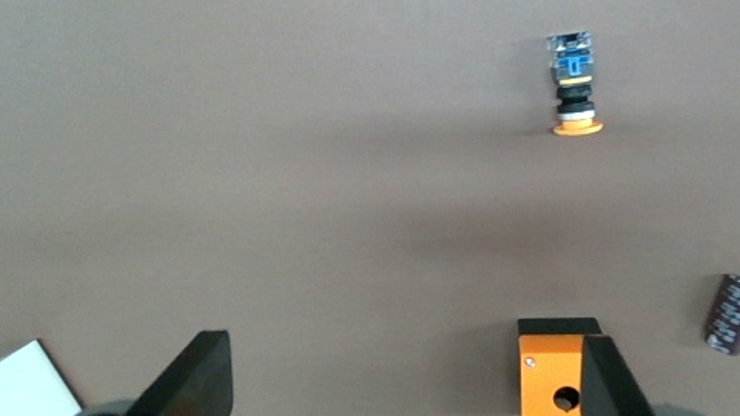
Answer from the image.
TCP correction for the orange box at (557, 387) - 9.8cm to the right, 17.7cm down
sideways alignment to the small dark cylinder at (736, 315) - 24.9cm to the right
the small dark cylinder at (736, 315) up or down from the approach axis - down
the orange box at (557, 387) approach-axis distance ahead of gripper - 28.9cm
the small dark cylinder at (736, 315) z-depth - 49.0cm
